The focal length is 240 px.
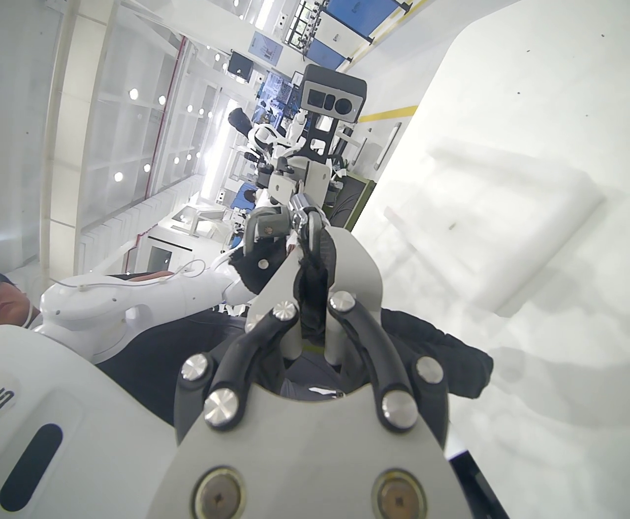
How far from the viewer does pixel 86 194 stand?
13.081 ft

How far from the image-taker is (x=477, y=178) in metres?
0.327

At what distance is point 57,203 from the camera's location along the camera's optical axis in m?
3.397

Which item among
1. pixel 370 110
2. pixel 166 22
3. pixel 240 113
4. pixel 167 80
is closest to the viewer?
pixel 240 113

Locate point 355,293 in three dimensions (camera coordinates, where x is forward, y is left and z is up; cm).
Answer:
(9.7, -1.7, -1.8)

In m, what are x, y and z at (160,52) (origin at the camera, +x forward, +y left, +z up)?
(4.406, 3.086, 3.971)

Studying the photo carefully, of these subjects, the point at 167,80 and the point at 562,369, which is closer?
the point at 562,369

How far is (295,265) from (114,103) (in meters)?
5.723

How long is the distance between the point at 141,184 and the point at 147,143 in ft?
3.089

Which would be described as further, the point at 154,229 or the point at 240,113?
the point at 154,229

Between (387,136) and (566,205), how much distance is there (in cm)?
255.2

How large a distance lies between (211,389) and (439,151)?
0.436m

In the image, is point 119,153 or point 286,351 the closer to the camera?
point 286,351

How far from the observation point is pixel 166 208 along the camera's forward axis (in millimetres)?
5769

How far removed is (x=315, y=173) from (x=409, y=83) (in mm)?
2918

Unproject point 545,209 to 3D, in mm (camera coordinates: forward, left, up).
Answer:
(210, -217, 39)

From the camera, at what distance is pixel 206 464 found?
0.159ft

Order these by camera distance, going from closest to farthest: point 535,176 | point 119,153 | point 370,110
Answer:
point 535,176, point 370,110, point 119,153

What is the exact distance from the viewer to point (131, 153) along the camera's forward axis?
15.509 ft

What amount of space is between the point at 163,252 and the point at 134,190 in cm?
156.4

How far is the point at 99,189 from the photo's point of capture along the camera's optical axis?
4.237 metres

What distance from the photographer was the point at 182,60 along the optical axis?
496.2cm

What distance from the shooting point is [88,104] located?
3.065 m
